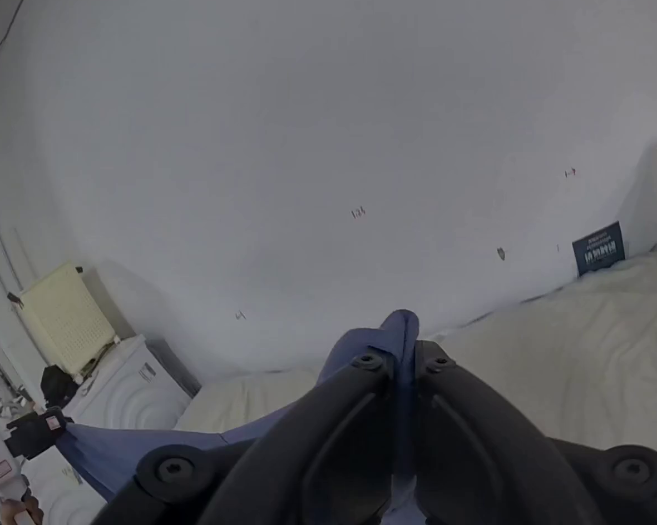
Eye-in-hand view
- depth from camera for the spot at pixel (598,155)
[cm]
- The spot at pixel (598,155) sits about 60.6 centimetres away.
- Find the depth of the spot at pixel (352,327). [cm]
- Depth: 110.2 centimetres.
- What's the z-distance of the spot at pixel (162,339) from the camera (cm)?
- It's about 155.7 centimetres away.
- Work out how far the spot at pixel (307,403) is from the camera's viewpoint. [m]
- Close to 0.080 metres.
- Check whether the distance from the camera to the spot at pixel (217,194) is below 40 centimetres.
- no
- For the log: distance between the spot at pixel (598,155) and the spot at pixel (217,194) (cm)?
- roughly 119.1 centimetres
